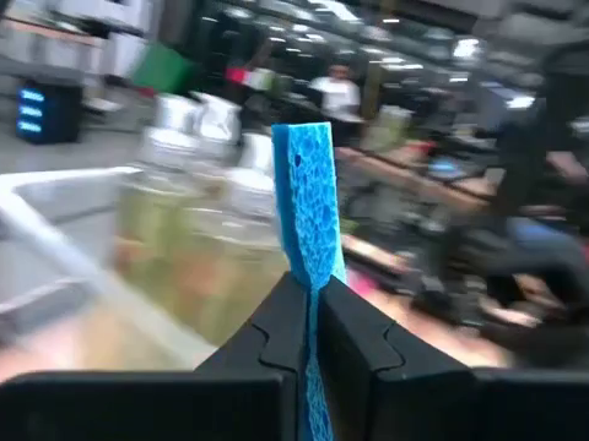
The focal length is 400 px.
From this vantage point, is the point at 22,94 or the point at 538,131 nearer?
the point at 538,131

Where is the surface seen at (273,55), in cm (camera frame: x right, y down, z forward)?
(-26.0, -194.4, 468.2)

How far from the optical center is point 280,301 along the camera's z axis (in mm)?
85

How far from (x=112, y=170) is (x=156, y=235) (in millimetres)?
166

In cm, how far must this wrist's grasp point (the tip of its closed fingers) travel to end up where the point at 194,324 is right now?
16.5

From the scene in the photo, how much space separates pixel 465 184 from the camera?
192.7 cm

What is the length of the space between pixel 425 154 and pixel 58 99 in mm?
2757

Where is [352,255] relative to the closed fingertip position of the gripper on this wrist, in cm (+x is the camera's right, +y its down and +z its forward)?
(10.0, 4.3, 61.6)

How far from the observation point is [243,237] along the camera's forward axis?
226mm

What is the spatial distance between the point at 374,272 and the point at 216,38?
488.6 centimetres

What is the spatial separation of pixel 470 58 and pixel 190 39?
10.740 ft

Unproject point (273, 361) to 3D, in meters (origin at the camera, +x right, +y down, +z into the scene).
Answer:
(-0.003, 0.022, 0.061)

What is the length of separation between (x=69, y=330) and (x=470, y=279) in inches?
22.14

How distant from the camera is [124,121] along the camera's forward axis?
14.025 feet

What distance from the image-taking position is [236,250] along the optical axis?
22.8 centimetres

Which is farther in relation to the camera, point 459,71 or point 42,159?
point 459,71

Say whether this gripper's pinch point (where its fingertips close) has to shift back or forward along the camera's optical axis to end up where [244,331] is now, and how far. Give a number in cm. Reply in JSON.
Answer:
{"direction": "back", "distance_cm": 3.9}

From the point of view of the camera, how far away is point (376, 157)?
1.978 meters

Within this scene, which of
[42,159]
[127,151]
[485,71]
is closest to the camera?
[42,159]

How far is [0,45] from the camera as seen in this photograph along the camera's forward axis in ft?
9.891

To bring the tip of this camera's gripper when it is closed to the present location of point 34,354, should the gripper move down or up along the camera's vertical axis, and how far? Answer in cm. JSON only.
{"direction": "down", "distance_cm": 9.6}

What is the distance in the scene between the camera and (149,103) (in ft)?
17.093

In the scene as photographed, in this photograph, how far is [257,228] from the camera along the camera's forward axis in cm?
23.4

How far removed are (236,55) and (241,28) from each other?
1.013 feet

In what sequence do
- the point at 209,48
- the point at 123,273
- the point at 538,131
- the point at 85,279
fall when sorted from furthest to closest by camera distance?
the point at 209,48 → the point at 538,131 → the point at 123,273 → the point at 85,279

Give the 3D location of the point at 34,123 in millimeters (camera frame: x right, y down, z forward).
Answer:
(-2015, -757, 2962)

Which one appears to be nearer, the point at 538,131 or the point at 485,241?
the point at 538,131
